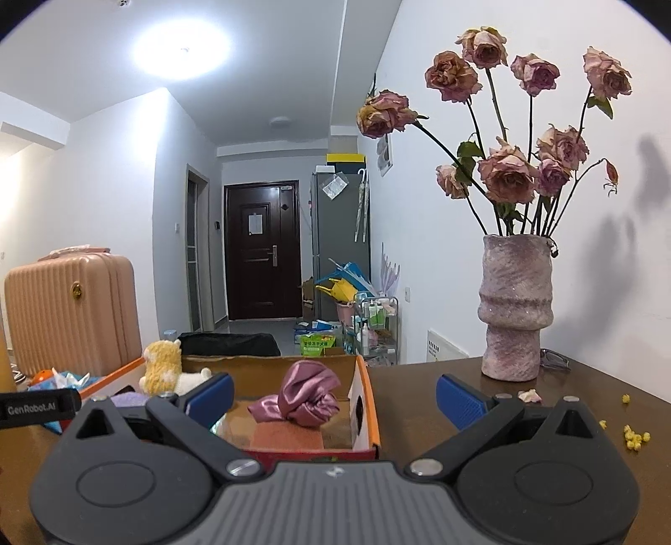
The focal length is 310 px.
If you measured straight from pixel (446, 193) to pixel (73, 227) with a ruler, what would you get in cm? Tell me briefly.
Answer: The distance of pixel (446, 193) from pixel (73, 227) is about 333 centimetres.
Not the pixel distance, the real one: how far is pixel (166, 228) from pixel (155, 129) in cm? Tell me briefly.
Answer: A straight line from pixel (166, 228) to pixel (155, 129) would be 99 centimetres long.
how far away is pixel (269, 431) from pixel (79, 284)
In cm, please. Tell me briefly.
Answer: The real-world distance between pixel (79, 284) and pixel (269, 431) is approximately 39 centimetres.
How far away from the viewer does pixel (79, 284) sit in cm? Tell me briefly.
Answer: In camera coordinates, pixel (79, 284) has a depth of 37 centimetres.
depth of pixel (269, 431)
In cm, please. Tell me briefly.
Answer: Along the camera's viewing axis, pixel (269, 431) is 29 centimetres out.
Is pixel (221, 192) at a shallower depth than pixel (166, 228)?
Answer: no
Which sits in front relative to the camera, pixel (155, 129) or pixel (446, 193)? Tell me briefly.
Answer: Of the two, pixel (155, 129) and pixel (446, 193), the one nearest the camera is pixel (446, 193).
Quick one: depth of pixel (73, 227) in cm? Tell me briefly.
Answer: The camera is separated from pixel (73, 227) by 221 centimetres.
